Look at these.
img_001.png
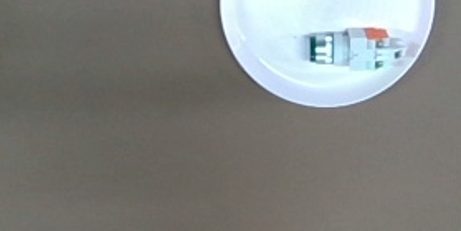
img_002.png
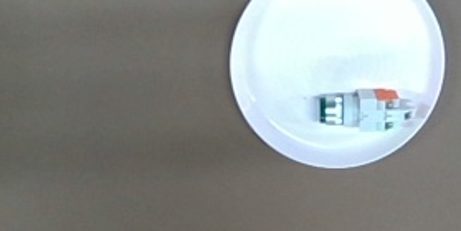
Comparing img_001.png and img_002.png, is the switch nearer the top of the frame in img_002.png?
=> no
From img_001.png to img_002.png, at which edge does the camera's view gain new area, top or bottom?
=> top
